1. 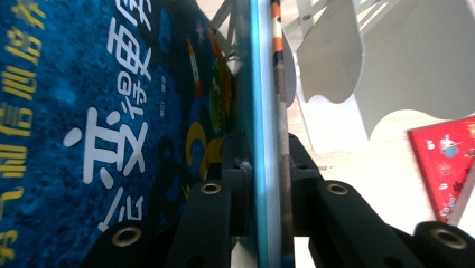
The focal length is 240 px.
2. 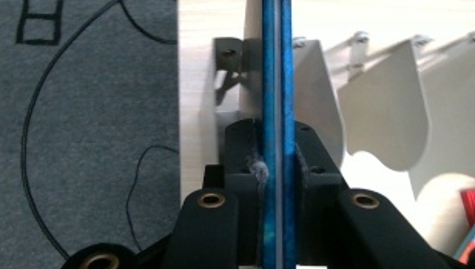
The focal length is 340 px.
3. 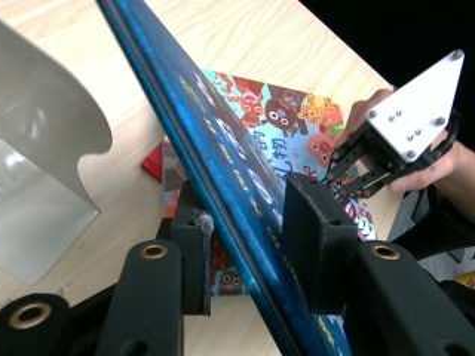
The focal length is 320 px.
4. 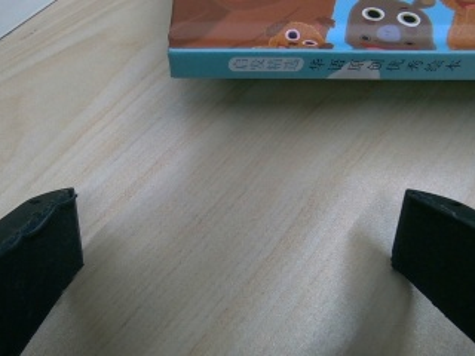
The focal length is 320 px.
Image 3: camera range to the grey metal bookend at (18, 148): 11 inches
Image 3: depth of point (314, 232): 3 inches
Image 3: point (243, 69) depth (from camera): 19 inches
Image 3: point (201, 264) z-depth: 3 inches
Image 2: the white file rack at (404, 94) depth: 11 inches
